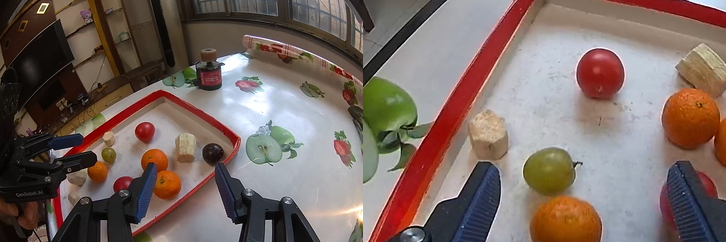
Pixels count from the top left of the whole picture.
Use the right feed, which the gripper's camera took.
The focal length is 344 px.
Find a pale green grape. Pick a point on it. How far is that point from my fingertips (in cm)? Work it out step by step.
Where the fingertips would meet: at (582, 168), depth ≈ 13.1 cm
Pale green grape: at (548, 171), depth ≈ 17.4 cm
Forward = object depth - fingertip depth = 17.4 - 13.1 = 4.3 cm
Right of the fingertips ≈ -1.7 cm
Down from the fingertips ≈ 1.3 cm
Straight-line distance = √(forward² + right² + down²) = √(4.3² + (-1.7)² + 1.3²) = 4.8 cm
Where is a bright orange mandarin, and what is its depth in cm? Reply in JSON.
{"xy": [565, 229], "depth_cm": 14.7}
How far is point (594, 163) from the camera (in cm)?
20.1
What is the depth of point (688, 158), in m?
0.205
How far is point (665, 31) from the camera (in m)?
0.279
